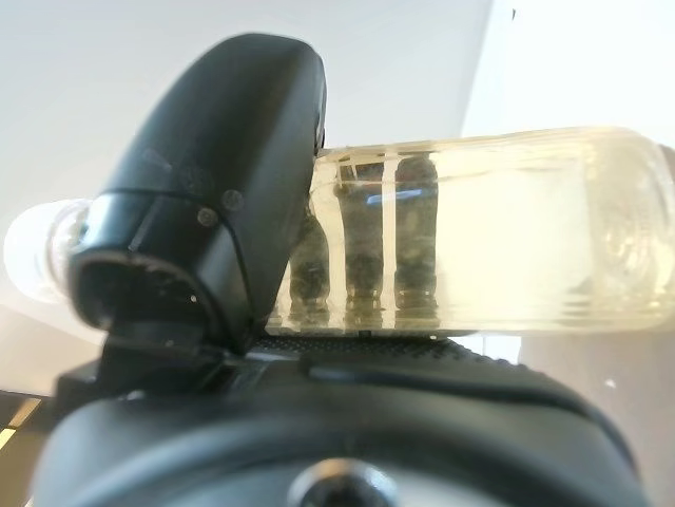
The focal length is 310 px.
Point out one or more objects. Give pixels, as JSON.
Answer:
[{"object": "bottle", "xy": [505, 231]}]

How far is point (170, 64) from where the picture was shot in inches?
10.63

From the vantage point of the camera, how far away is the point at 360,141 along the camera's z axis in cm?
28.1
